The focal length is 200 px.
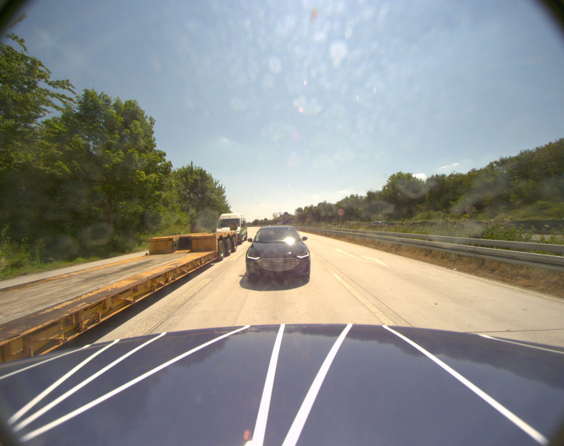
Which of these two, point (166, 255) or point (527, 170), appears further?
point (527, 170)

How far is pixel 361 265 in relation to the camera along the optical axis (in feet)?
24.8

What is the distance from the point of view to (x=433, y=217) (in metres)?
27.1

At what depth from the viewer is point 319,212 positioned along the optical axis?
78.0 m

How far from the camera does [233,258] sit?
9.82m

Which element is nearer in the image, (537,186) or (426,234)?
(426,234)

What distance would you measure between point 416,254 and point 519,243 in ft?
9.91

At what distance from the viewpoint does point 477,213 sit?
21.7 m

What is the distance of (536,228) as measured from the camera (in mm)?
15532

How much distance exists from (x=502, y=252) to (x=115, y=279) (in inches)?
384

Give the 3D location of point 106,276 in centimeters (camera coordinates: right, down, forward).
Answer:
(-445, 129, 500)

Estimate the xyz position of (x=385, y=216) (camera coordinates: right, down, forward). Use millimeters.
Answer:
(20083, -1694, 38761)

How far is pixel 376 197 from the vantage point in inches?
1646

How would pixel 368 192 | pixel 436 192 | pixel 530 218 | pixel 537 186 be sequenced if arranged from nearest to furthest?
1. pixel 530 218
2. pixel 537 186
3. pixel 436 192
4. pixel 368 192

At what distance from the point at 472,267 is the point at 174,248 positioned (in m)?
10.8

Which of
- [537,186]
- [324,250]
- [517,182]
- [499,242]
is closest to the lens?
[499,242]

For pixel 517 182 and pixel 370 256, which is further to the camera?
pixel 517 182

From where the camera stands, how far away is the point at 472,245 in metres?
6.08

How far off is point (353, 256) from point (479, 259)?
4.34 metres

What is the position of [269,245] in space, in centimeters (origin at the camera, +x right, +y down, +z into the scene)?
(-48, 73, 726)

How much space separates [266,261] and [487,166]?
30.3 meters

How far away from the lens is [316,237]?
71.7 feet

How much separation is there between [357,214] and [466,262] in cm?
4550
